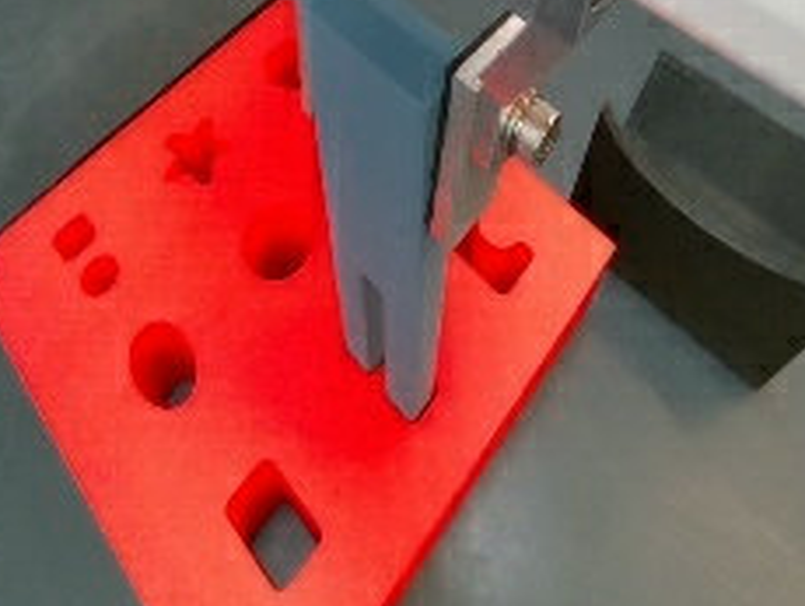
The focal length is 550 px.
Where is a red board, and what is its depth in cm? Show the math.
Position in the image: (187, 250)
Edges: (35, 204), (457, 499)
Size in pixels = √((457 - 35)² + (499 - 204)²) = 515 px
Real size ≈ 23.6 cm
Distance = focal length · real size / size in pixels = 550 · 23.6 / 515 = 25.2 cm
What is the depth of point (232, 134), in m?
0.299
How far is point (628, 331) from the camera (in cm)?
29.5
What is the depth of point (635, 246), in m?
0.291
